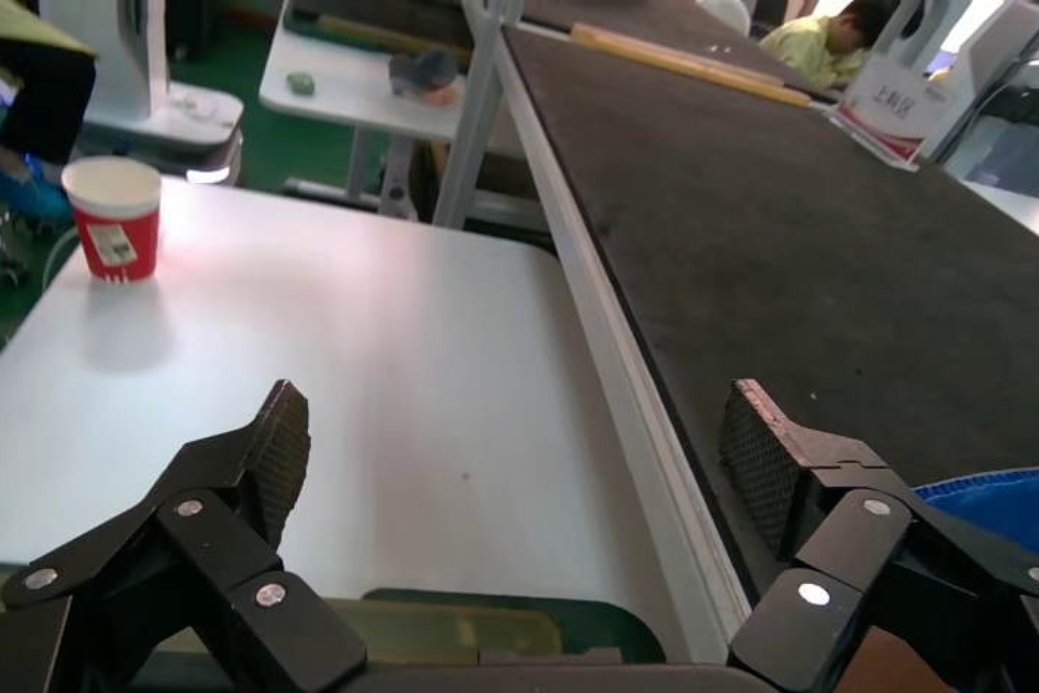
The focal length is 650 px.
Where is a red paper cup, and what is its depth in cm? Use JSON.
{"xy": [112, 185], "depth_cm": 60.7}
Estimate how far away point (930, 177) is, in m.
0.856
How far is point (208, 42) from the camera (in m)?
3.333
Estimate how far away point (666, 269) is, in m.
0.478
